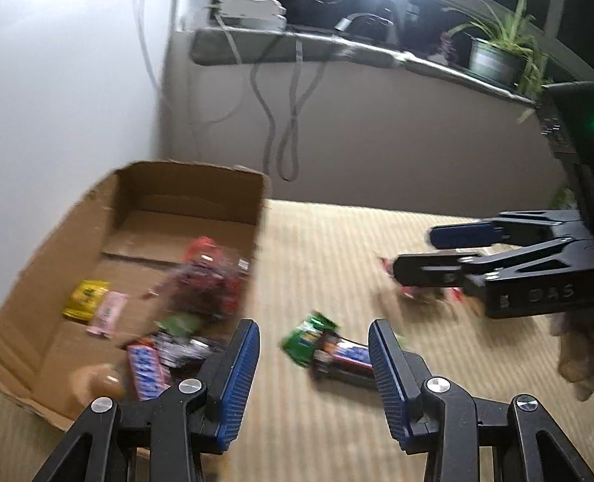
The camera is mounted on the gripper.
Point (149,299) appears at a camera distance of 23.3 centimeters.
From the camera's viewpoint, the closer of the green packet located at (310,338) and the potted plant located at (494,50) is the green packet.
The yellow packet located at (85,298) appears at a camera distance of 21.0 centimeters.
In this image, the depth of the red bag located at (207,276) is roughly 21.7 centimeters.
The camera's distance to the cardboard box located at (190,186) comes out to 30.8 centimeters.
